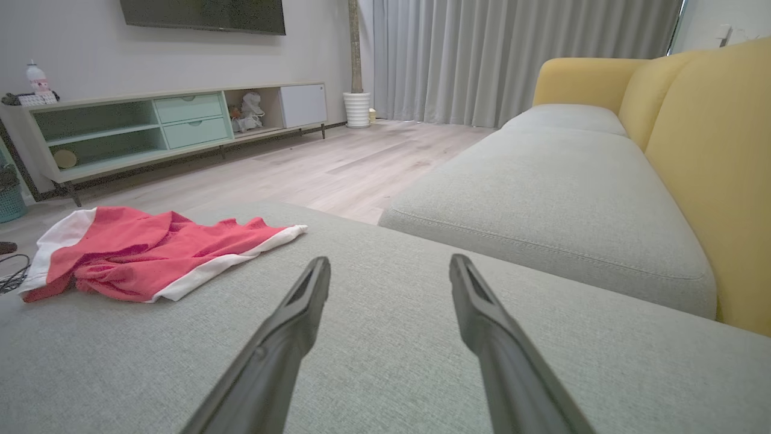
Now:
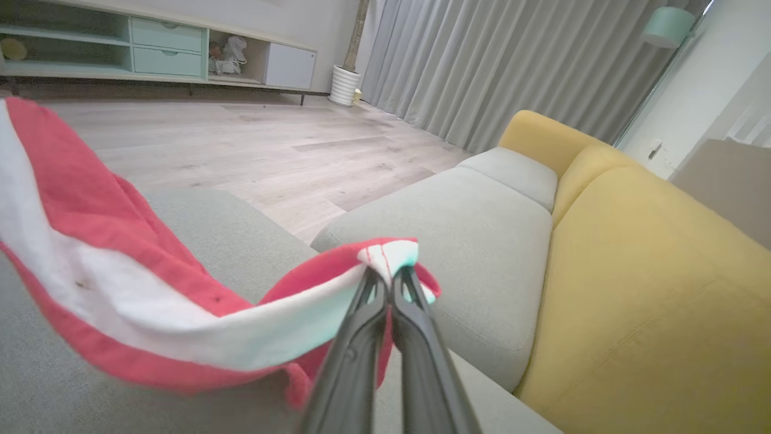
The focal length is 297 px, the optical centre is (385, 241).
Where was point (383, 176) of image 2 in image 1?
[423, 172]
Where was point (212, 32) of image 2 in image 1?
[227, 94]
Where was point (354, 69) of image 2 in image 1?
[362, 90]
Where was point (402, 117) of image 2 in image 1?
[422, 119]
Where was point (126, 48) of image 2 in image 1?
[157, 129]
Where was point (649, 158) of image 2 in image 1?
[722, 46]
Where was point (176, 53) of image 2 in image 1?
[201, 122]
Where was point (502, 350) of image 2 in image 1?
[682, 280]
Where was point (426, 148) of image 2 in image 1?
[456, 137]
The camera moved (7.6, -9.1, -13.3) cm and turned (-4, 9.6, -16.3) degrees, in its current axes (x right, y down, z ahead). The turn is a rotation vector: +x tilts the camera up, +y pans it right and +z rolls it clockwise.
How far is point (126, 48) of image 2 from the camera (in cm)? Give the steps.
Match in image 1: (157, 129)
Lens distortion: too large to triangulate
Estimated depth ≈ 157.9 cm
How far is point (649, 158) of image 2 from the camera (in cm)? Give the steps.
Match in image 1: (722, 46)
Lens distortion: too large to triangulate
Estimated depth ≈ 173.7 cm
